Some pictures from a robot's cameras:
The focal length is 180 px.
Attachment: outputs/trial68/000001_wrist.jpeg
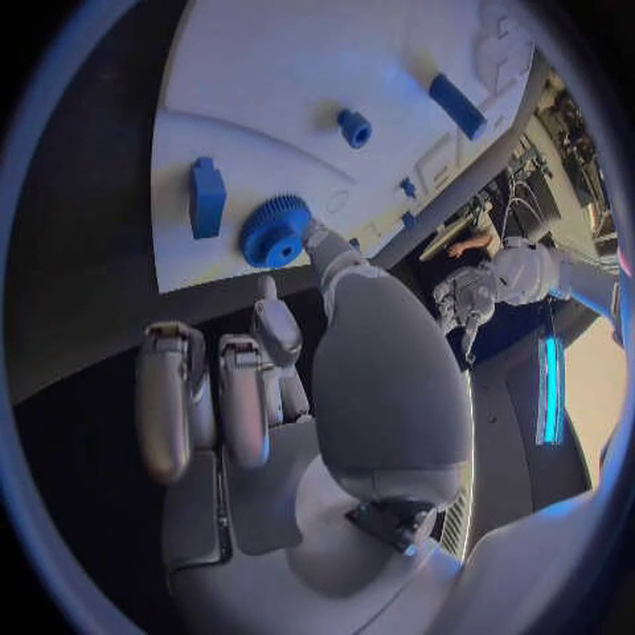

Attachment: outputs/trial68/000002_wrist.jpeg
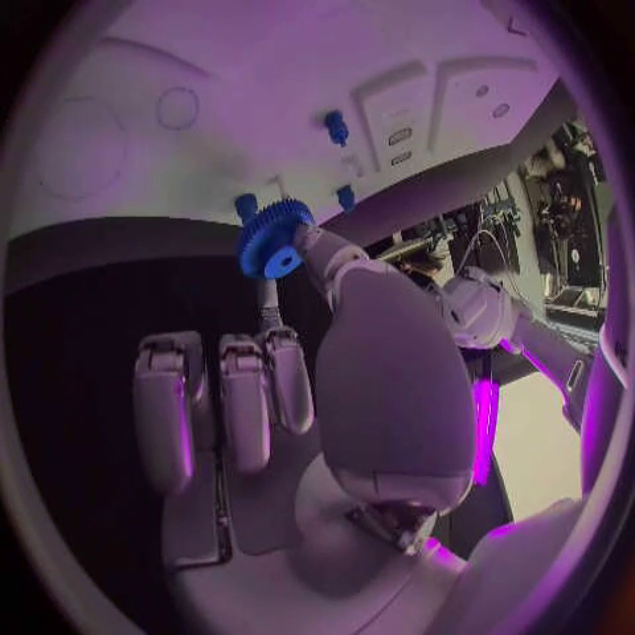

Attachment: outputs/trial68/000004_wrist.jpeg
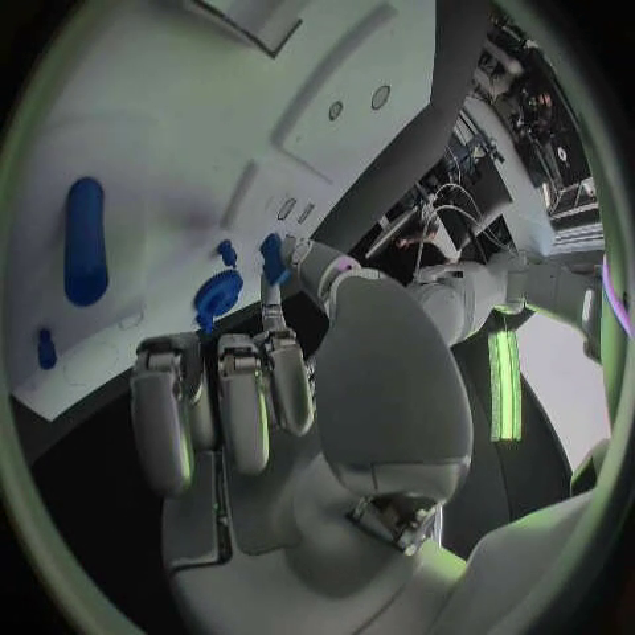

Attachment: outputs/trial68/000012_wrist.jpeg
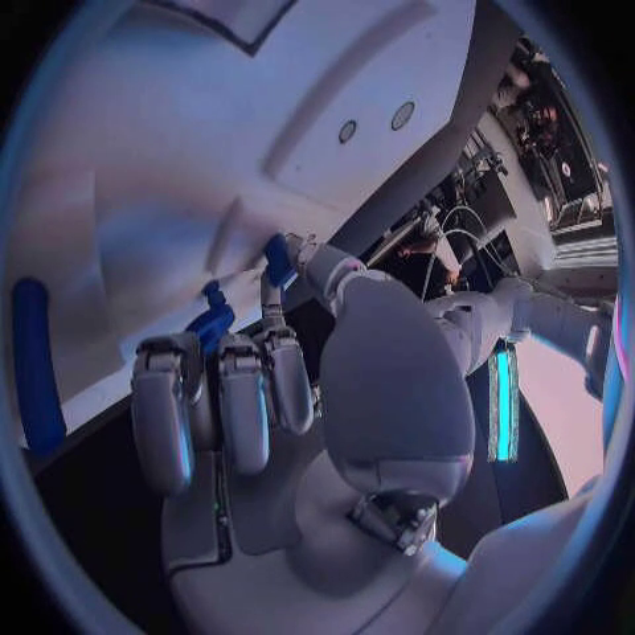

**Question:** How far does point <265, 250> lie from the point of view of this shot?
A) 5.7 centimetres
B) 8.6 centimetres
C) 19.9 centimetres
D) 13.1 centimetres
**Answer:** D)

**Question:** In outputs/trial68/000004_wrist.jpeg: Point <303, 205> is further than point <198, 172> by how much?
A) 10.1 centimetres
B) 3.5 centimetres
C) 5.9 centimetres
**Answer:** A)

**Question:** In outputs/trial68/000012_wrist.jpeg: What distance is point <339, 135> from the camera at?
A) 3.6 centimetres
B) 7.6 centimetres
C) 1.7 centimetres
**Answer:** B)

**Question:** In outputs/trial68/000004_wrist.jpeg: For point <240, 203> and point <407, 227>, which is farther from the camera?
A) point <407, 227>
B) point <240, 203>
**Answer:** A)

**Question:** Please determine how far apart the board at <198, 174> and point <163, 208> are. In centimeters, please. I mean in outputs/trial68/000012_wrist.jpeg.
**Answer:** 1.9 centimetres.

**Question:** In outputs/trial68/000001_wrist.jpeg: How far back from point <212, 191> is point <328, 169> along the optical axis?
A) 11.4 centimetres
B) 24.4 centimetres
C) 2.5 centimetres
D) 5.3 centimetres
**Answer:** D)

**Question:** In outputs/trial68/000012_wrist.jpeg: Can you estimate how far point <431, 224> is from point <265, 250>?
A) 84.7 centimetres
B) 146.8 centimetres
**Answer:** B)

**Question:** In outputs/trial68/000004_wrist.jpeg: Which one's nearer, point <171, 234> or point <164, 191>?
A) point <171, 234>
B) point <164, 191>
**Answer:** B)

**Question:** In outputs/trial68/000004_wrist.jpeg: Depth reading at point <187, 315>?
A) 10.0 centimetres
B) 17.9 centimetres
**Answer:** B)

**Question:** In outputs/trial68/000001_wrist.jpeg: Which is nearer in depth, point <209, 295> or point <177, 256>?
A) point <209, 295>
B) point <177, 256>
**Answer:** B)

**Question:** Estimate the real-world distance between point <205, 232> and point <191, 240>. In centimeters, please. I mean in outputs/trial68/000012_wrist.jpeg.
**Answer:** 0.9 centimetres.

